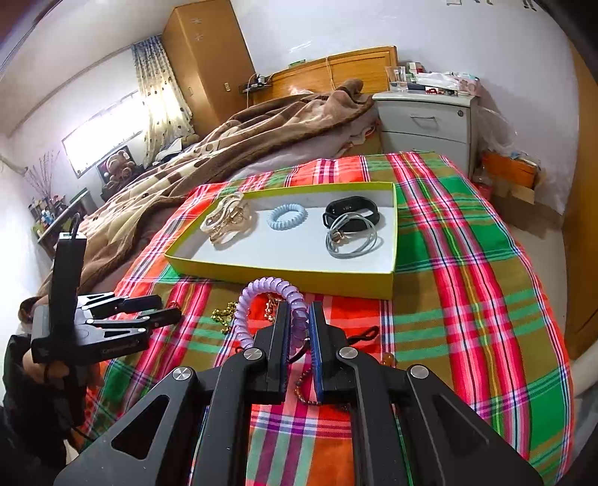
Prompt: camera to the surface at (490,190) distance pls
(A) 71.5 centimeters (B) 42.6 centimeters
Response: (A) 71.5 centimeters

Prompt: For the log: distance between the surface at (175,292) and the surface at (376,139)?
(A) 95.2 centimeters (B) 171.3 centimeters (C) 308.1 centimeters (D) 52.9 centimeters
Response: (A) 95.2 centimeters

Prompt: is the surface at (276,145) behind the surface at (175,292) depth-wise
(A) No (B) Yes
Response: (B) Yes

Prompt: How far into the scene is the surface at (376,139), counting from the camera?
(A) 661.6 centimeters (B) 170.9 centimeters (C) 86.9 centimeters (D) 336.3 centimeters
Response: (C) 86.9 centimeters

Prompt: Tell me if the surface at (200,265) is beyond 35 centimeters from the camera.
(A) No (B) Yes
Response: (A) No

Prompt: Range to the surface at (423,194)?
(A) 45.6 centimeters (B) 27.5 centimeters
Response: (B) 27.5 centimeters

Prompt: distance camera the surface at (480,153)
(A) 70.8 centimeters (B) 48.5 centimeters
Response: (A) 70.8 centimeters

